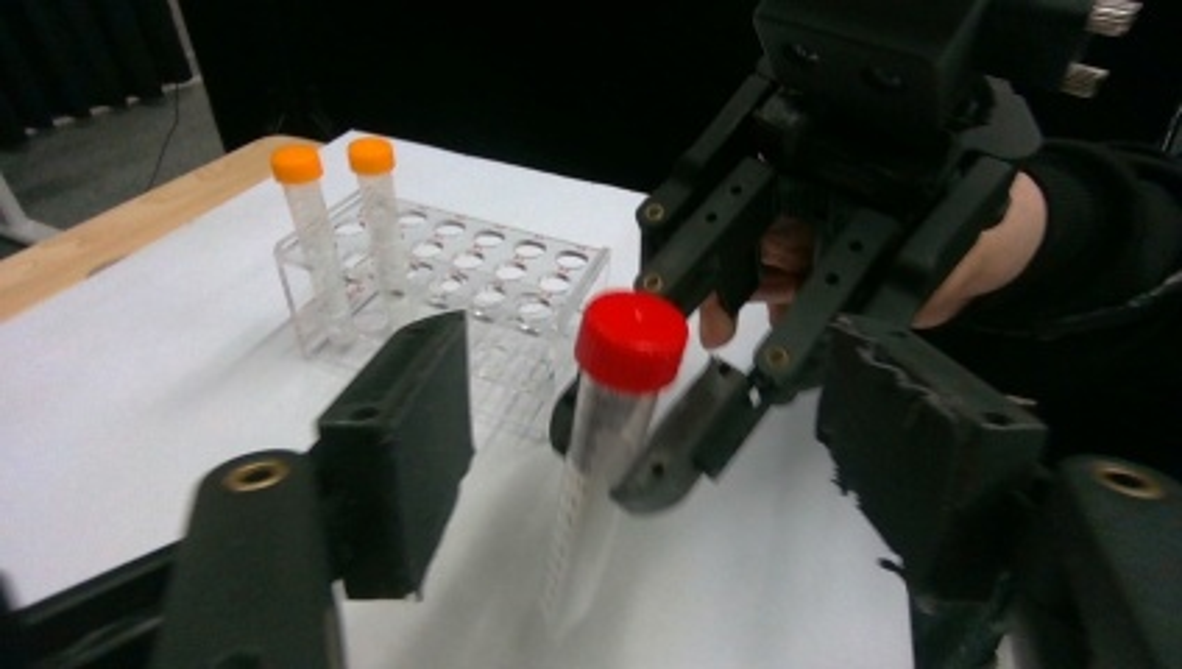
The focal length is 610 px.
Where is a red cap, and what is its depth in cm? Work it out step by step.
Location: (634, 330)
Endpoints: (580, 328), (680, 353)
Span in the image = √((680 - 580)² + (353 - 328)²) = 103 px
Real span ≈ 2.0 cm
Depth = focal length · real span / span in the image = 610 · 2.0 / 103 = 11.8 cm
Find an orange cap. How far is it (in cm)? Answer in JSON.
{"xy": [372, 149], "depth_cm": 28.8}
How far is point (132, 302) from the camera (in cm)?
36.9
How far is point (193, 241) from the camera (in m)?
0.425
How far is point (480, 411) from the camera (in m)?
0.324
